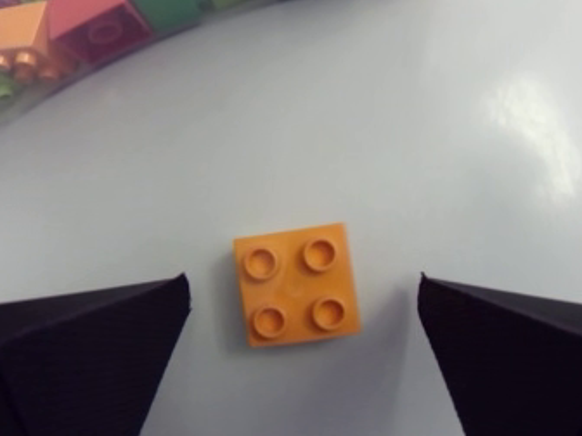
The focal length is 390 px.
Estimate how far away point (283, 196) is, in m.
0.13
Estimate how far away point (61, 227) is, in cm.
13.1
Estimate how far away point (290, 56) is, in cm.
13.6
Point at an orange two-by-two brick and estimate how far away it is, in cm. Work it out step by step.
Location: (297, 288)
Edge pixels: (239, 295), (352, 278)
Size in the image = √((352 - 239)² + (295 - 278)²) = 114 px
Actual size ≈ 3.1 cm
Distance = focal length · actual size / size in the image = 390 · 3.1 / 114 = 10.6 cm
